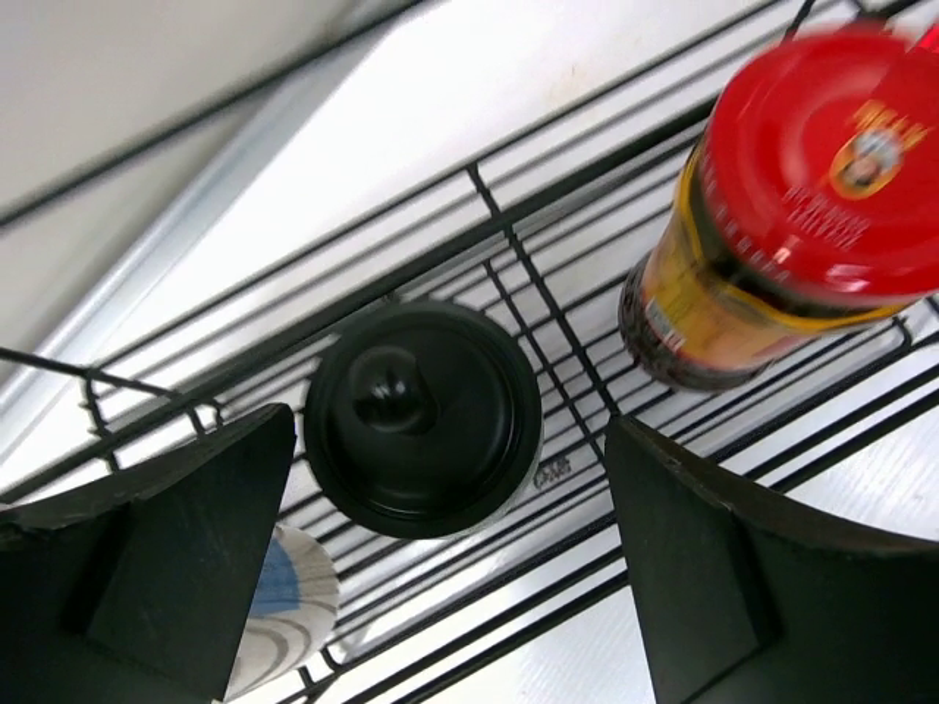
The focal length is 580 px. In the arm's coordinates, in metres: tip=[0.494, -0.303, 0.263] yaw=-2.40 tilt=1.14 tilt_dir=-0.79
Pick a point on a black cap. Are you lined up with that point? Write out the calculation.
Black cap: pixel (421, 417)
Where the gripper would land, going straight down: (446, 421)
Gap right in the image ≈ -0.003 m
Gap up in the image ≈ -0.002 m
Image right, in the arm's axes = (cos(yaw), sin(yaw)) = (cos(-2.40), sin(-2.40)) = (-0.737, -0.675)
Image up, in the arm's axes = (-sin(yaw), cos(yaw)) = (0.675, -0.737)
Move = gap right × image right + gap up × image up = -0.003 × (-0.737, -0.675) + (-0.002) × (0.675, -0.737) = (0.001, 0.003) m
Goal = tip + move = (0.494, -0.303) + (0.001, 0.003) = (0.495, -0.300) m
Length of the move = √(0.001² + 0.003²) = 0.003 m
Lined up (within 0.02 m)? 0.003 < 0.02, so yes
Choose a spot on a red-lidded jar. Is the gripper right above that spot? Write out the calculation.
Red-lidded jar: pixel (800, 238)
Where the gripper would land, going straight down: (446, 421)
Gap right in the image ≈ 0.078 m
Gap up in the image ≈ 0.033 m
Image right, in the arm's axes = (cos(yaw), sin(yaw)) = (cos(-2.40), sin(-2.40)) = (-0.737, -0.675)
Image up, in the arm's axes = (-sin(yaw), cos(yaw)) = (0.675, -0.737)
Move = gap right × image right + gap up × image up = 0.078 × (-0.737, -0.675) + 0.033 × (0.675, -0.737) = (-0.035, -0.077) m
Goal = tip + move = (0.494, -0.303) + (-0.035, -0.077) = (0.459, -0.380) m
Length of the move = √((-0.035)² + (-0.077)²) = 0.085 m
Lined up (within 0.02 m)? 0.085 ≥ 0.02, so no
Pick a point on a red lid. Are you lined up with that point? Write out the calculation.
Red lid: pixel (819, 162)
Where the gripper would land, going straight down: (446, 421)
Gap right in the image ≈ 0.083 m
Gap up in the image ≈ 0.050 m
Image right, in the arm's axes = (cos(yaw), sin(yaw)) = (cos(-2.40), sin(-2.40)) = (-0.737, -0.675)
Image up, in the arm's axes = (-sin(yaw), cos(yaw)) = (0.675, -0.737)
Move = gap right × image right + gap up × image up = 0.083 × (-0.737, -0.675) + 0.050 × (0.675, -0.737) = (-0.027, -0.093) m
Goal = tip + move = (0.494, -0.303) + (-0.027, -0.093) = (0.467, -0.396) m
Length of the move = √((-0.027)² + (-0.093)²) = 0.097 m
Lined up (within 0.02 m)? 0.097 ≥ 0.02, so no
